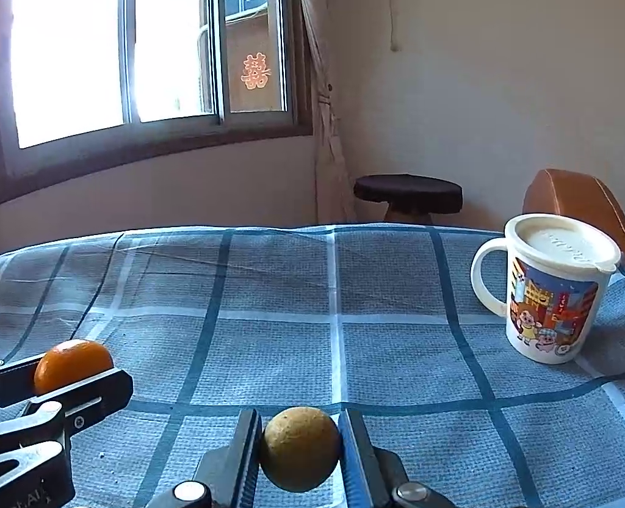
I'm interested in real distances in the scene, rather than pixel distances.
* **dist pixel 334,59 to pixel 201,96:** 1.04 m
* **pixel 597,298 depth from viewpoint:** 0.22 m
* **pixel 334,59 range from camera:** 2.27 m
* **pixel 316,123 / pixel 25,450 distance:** 2.40 m
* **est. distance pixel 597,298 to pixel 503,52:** 2.25 m
